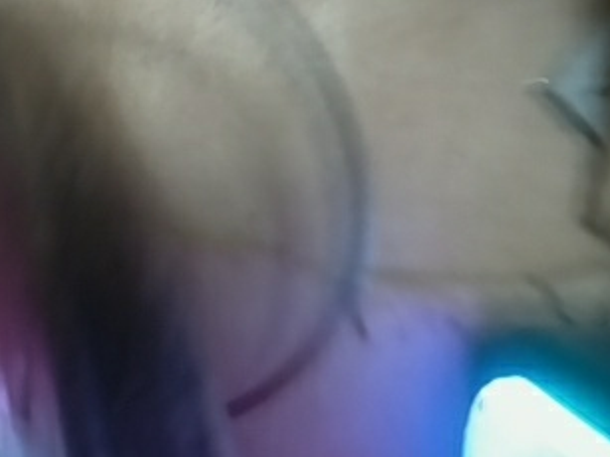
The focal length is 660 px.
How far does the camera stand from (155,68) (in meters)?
0.07

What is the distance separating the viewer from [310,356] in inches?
2.98

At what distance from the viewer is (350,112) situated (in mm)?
75

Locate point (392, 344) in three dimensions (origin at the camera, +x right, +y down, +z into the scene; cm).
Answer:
(1.0, 1.3, 7.7)

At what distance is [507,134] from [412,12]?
0.69 inches

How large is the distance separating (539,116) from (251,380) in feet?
0.14

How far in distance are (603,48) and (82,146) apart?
0.199 ft

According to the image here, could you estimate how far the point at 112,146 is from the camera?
0.07 m

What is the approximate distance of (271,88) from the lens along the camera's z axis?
0.07m

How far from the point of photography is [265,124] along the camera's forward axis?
0.241ft

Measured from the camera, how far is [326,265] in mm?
75

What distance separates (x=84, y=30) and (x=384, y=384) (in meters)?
0.05

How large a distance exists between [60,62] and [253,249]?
1.19 inches

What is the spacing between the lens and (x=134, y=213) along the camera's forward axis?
71 mm

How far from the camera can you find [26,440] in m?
0.07

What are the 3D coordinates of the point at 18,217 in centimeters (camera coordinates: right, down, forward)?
(-3.1, -0.1, 6.9)

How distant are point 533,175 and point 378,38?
23mm

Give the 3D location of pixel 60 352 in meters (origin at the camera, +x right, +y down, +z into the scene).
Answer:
(-0.027, 0.014, 0.071)
